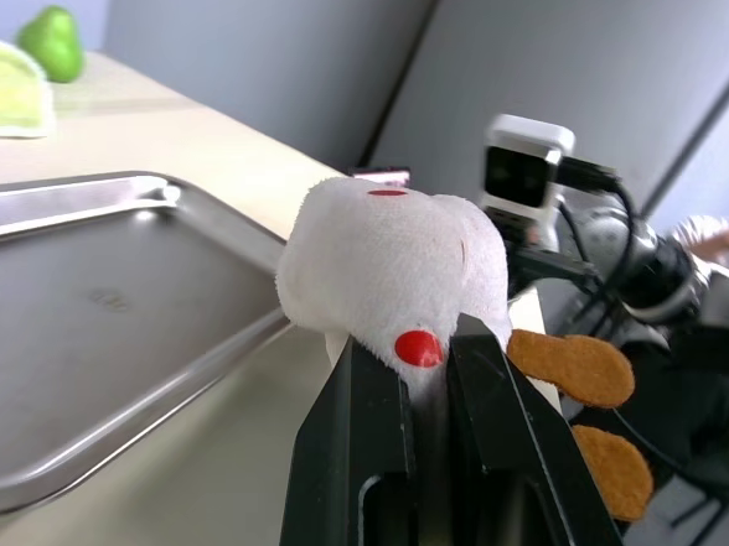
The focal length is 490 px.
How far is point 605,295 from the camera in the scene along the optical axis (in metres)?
0.351

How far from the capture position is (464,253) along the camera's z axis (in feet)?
0.312

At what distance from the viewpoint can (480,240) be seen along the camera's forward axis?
0.339 feet

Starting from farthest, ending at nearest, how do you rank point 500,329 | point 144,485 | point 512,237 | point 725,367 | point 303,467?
1. point 725,367
2. point 512,237
3. point 144,485
4. point 500,329
5. point 303,467

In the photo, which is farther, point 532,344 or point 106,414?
point 106,414

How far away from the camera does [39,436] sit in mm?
212

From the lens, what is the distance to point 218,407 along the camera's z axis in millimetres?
267

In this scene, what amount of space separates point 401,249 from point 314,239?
0.071ft

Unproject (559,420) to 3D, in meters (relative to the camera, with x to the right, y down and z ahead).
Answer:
(0.026, 0.019, 0.063)

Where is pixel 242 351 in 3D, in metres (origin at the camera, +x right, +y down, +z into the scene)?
(-0.076, 0.049, 0.302)

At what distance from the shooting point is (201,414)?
259mm

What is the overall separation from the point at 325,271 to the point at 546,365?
0.168 ft

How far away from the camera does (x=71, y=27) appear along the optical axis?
0.626 metres

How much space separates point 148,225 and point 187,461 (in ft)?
0.781

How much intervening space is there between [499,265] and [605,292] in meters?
0.284

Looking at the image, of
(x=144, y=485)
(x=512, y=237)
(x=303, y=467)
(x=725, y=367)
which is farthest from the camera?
(x=725, y=367)

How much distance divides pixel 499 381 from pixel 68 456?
0.217 metres

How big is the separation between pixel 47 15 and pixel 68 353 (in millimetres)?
560

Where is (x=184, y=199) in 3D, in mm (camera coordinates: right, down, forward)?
(-164, -66, 441)

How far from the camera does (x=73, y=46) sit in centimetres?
63.5

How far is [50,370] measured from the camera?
24.6cm

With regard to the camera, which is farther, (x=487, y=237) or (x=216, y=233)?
(x=216, y=233)

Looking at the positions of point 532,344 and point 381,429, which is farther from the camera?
point 532,344
